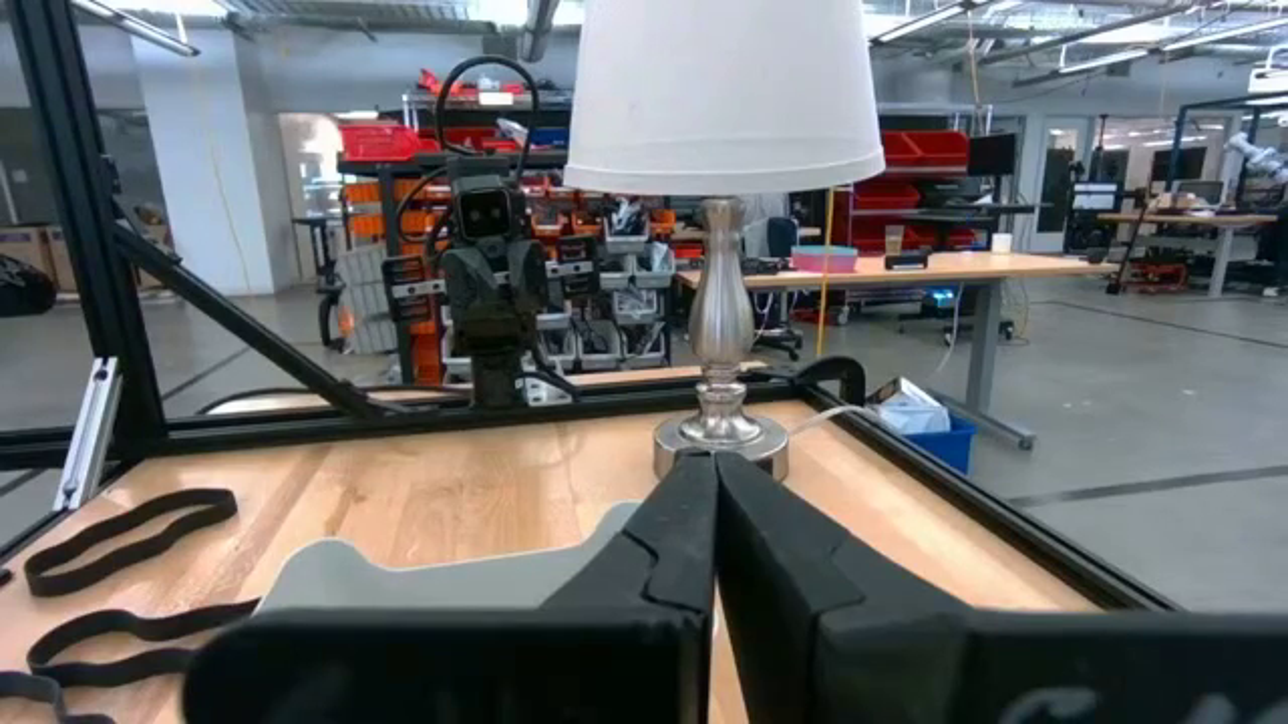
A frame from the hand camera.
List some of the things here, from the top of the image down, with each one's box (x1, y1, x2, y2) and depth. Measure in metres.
table lamp: [564, 0, 883, 481], 0.404 m
red storage bin: [340, 123, 441, 161], 2.116 m
red storage bin: [906, 131, 970, 169], 3.357 m
red storage bin: [881, 131, 918, 167], 3.378 m
black computer monitor: [968, 135, 1016, 177], 3.308 m
red storage bin: [853, 181, 920, 211], 3.527 m
black computer monitor: [1175, 181, 1226, 205], 4.361 m
wooden desk: [1097, 211, 1276, 298], 4.111 m
pink container: [791, 245, 857, 274], 2.050 m
wooden desk: [676, 251, 1117, 448], 2.154 m
wooden desk: [0, 414, 1093, 724], 0.526 m
blue plastic bin: [906, 414, 976, 475], 1.921 m
black strap: [24, 489, 237, 597], 0.498 m
black strap: [0, 599, 260, 724], 0.326 m

